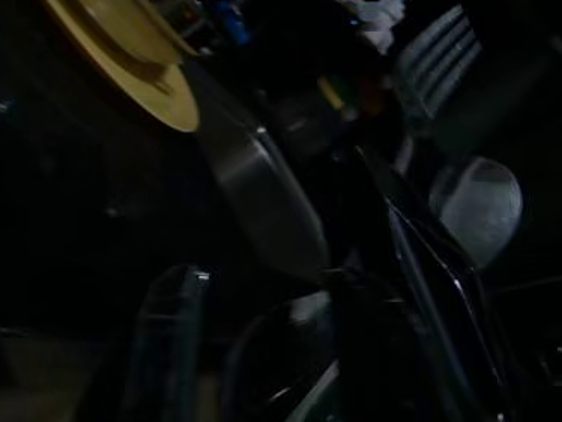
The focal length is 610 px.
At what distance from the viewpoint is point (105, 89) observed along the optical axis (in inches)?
15.10

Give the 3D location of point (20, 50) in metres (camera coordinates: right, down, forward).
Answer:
(-0.137, -0.085, 0.310)

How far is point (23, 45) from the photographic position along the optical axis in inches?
12.44

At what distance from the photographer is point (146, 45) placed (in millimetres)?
430

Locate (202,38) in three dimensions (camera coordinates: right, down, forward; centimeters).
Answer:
(-5.9, -13.0, 45.5)

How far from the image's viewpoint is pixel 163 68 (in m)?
0.479

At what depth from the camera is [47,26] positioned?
0.355 metres

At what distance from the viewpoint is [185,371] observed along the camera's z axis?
7.9cm

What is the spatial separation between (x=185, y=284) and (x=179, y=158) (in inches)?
14.36

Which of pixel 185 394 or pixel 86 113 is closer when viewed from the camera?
pixel 185 394

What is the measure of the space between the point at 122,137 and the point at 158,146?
0.057 metres

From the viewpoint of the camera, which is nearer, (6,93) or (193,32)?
(6,93)

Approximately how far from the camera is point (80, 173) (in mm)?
286

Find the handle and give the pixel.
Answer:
[259, 189]

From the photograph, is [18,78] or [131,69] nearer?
[18,78]

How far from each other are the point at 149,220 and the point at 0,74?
0.105 m

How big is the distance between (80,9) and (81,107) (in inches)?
4.19

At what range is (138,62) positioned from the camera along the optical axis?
0.438m
